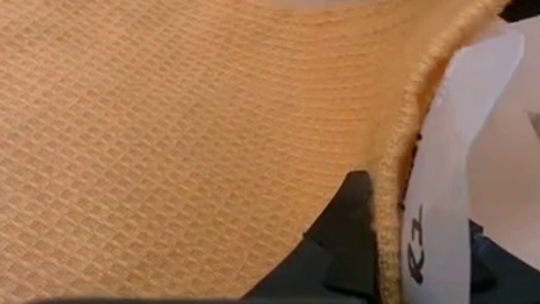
Given the surface at <176, 107> and the surface at <372, 188>, return the one closer to the camera. Answer in a sentence.

That's the surface at <372, 188>.

Find the real distance, not the image one, between the surface at <176, 107> and the surface at <197, 292>. Tell me briefly.

6.6 cm

I'm trying to figure out how much farther back the surface at <176, 93> is than the surface at <197, 292>. Any idea? Tell me briefly.

About 4.2 cm further away.

camera distance: the surface at <536, 155> less than the surface at <316, 254>? Return a boolean.

False

At what distance from the camera does the surface at <159, 127> appear? Tell me briefly.

Around 16.7 cm.

If you stretched a string from the surface at <316, 254> straight to the surface at <176, 93>, how long would it be? Tell me briefly.

Just about 12.1 cm.

Please compute the straight-line distance between the surface at <372, 188> and the surface at <159, 127>. Answer in a sentence.

My estimate is 9.3 cm.

